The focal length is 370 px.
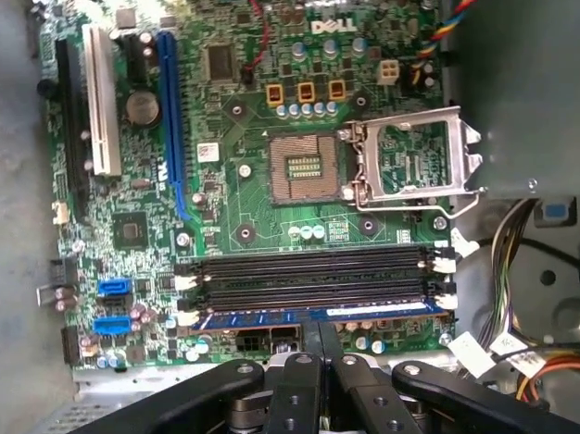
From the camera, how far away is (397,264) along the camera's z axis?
0.22 metres

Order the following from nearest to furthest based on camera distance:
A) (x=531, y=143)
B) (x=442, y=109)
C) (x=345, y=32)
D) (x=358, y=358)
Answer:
1. (x=358, y=358)
2. (x=531, y=143)
3. (x=442, y=109)
4. (x=345, y=32)

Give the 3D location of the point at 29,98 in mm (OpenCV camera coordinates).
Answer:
(-157, -71, 220)

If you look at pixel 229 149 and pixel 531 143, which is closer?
pixel 531 143

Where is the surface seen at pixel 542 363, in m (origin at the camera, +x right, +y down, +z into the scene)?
(0.133, 0.077, 0.189)

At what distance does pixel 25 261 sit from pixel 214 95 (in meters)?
0.14

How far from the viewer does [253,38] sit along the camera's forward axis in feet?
0.73

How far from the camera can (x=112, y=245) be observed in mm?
229

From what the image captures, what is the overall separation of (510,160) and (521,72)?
0.04 meters

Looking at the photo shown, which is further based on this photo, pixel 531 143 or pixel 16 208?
pixel 16 208

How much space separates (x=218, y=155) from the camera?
22.5 cm

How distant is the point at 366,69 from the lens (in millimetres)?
220

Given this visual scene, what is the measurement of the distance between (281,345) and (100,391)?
0.13 m

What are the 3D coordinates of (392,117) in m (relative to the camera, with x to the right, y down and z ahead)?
(0.058, -0.057, 0.208)

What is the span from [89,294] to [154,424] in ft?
0.59

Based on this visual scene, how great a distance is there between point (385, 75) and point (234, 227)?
0.13 meters

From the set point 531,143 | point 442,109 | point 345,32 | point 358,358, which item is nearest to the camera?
point 358,358

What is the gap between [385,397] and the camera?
8.9 centimetres

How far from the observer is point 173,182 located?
0.709 ft

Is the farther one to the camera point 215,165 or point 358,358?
point 215,165

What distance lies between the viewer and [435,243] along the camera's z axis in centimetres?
22.1

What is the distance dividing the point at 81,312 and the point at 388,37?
25.6 cm

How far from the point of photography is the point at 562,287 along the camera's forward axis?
0.756 feet
